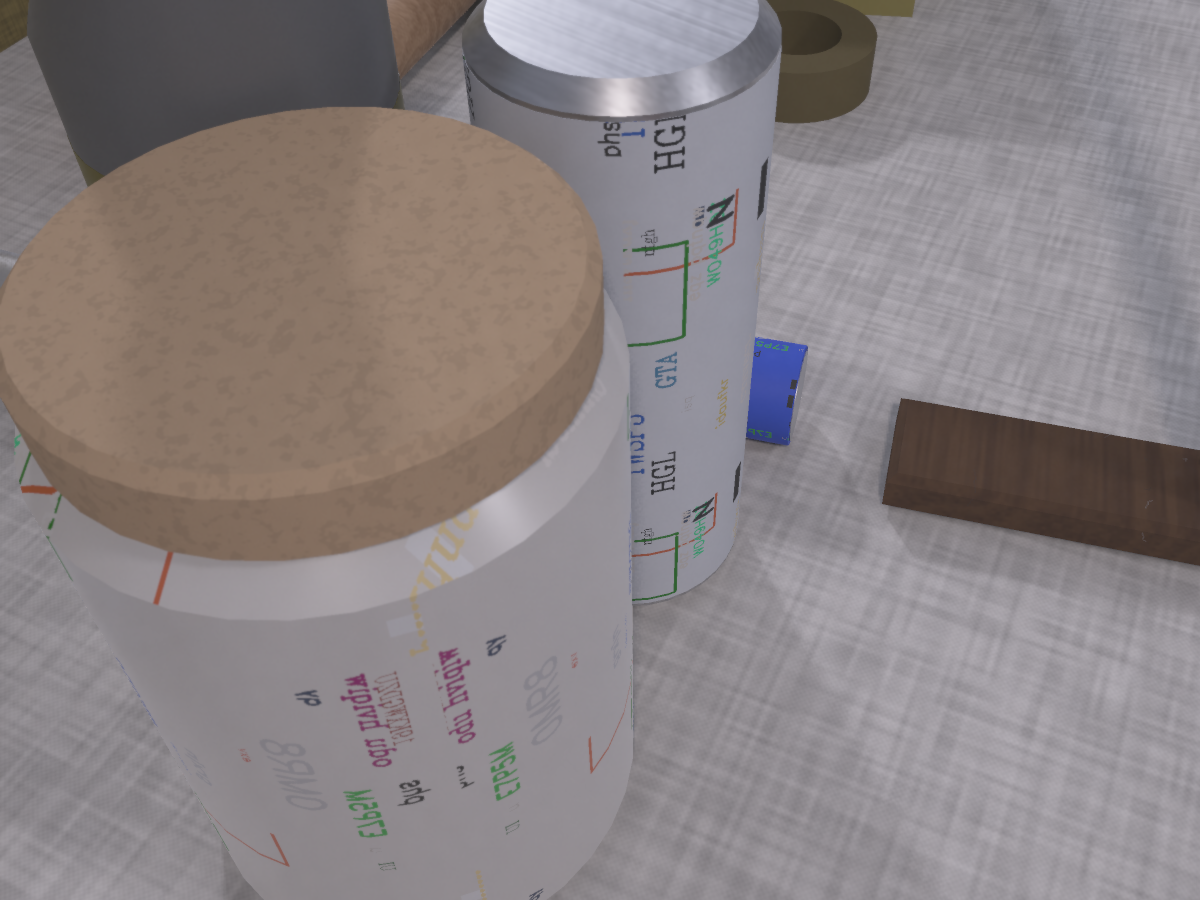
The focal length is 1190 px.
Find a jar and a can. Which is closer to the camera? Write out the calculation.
Jar: pixel (346, 492), depth ≈ 13.3 cm
Can: pixel (664, 223), depth ≈ 19.5 cm
Depths: 13.3 < 19.5
Closer to the camera: jar
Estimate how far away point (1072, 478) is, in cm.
28.4
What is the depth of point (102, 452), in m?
0.134
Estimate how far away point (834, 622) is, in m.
0.272
